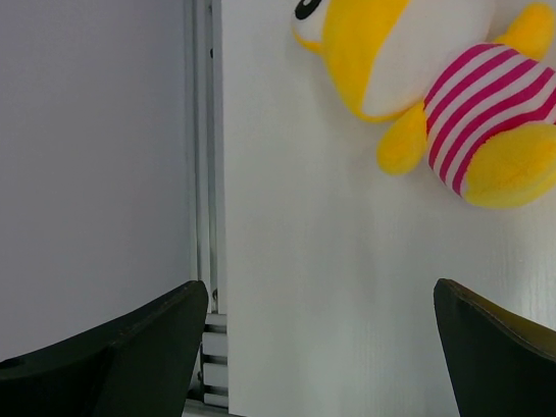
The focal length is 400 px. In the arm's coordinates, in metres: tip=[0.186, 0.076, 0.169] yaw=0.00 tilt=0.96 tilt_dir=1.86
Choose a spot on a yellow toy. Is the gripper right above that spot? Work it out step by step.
Yellow toy: at (502, 125)
Going straight down, the gripper lands at: (402, 271)
Error right in the image ≈ 0.067 m
Error up in the image ≈ 0.079 m
Image right, in the arm's axes = (cos(yaw), sin(yaw)) = (cos(0.00), sin(0.00)) = (1.000, 0.000)
Image up, in the arm's axes = (-sin(yaw), cos(yaw)) = (0.000, 1.000)
Move = error right × image right + error up × image up = 0.067 × (1.000, 0.000) + 0.079 × (0.000, 1.000) = (0.067, 0.079) m
Target = tip + move = (0.186, 0.076) + (0.067, 0.079) = (0.253, 0.155) m
Distance to move = √(0.067² + 0.079²) = 0.104 m
Lined up (within 0.02 m)? 0.104 ≥ 0.02, so no
